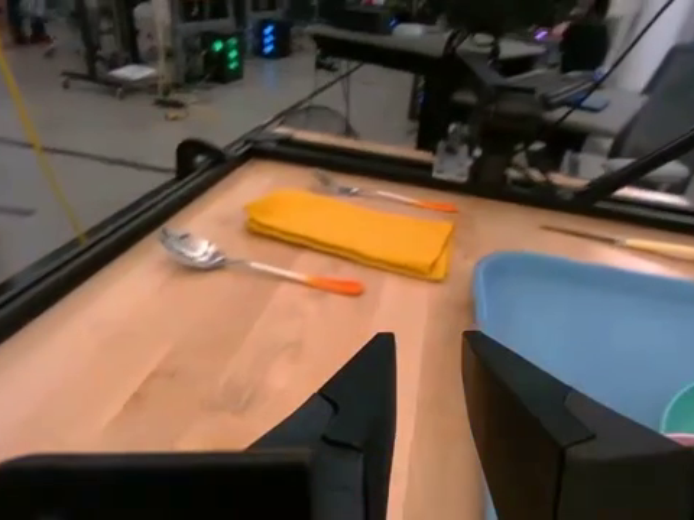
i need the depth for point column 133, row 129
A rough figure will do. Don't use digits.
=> Three hundred forty centimetres
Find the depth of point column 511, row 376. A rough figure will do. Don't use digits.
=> Eight centimetres
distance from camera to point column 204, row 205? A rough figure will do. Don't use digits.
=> Fifty-eight centimetres
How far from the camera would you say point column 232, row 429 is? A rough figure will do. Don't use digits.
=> Thirty centimetres
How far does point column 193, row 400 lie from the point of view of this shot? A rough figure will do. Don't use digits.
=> Thirty-two centimetres
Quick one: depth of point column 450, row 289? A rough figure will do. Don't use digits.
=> Forty-seven centimetres
